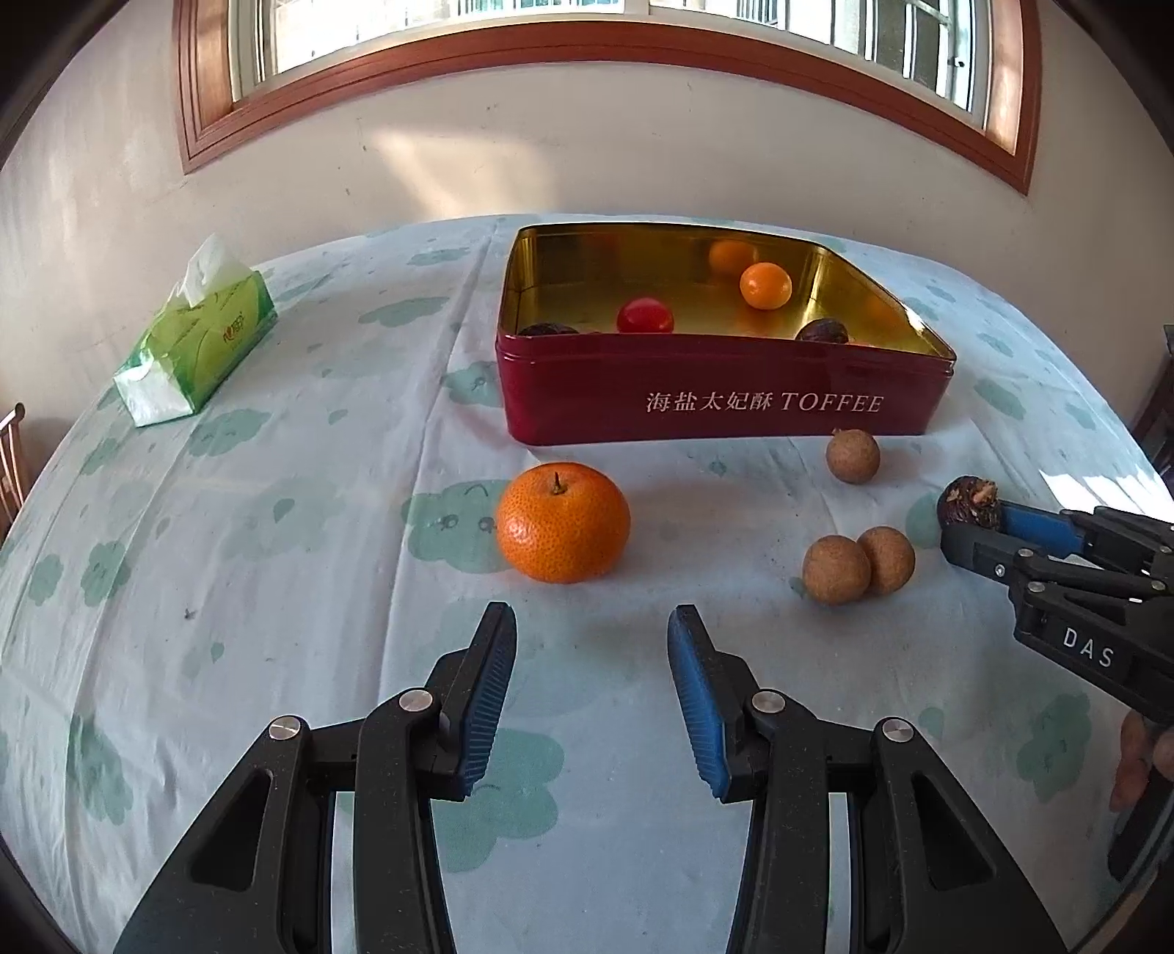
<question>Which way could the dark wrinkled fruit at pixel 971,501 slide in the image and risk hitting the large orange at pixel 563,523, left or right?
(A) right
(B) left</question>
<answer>(B)</answer>
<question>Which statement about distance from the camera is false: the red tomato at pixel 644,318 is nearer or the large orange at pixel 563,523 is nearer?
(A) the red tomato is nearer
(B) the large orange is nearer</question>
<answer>(A)</answer>
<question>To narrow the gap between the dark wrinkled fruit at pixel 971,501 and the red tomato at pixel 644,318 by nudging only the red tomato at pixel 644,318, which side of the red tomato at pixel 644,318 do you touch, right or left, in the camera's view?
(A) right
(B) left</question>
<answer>(B)</answer>
